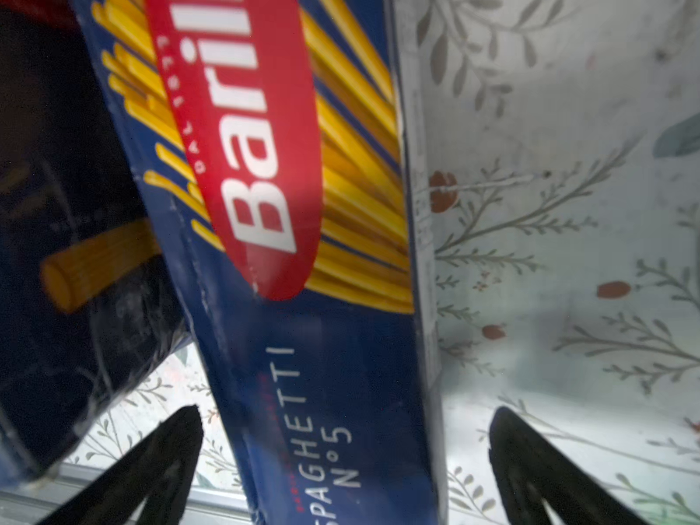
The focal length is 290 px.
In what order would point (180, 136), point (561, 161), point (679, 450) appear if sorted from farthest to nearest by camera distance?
point (679, 450)
point (561, 161)
point (180, 136)

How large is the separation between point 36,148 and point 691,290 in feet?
0.570

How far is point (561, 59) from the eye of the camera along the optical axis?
0.076 meters

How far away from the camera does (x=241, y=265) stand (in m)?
0.071

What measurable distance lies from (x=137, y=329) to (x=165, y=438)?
0.101ft

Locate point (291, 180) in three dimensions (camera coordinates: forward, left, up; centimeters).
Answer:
(6.2, 1.3, 1.6)

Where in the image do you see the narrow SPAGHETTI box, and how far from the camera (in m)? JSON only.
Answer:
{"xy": [327, 363], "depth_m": 0.076}

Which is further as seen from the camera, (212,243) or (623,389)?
(623,389)

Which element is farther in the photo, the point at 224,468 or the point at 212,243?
the point at 224,468

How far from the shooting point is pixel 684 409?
0.100 metres

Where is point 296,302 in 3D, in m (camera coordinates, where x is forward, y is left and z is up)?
(0.071, 0.013, -0.009)

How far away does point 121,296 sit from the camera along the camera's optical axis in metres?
0.083

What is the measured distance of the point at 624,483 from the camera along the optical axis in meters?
0.113

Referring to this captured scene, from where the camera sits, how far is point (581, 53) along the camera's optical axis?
2.96 inches

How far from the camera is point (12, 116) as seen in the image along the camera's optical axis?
0.194 feet

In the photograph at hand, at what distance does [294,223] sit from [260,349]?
1.33 inches

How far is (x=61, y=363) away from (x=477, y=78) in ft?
0.413

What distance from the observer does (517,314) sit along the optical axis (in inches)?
3.95
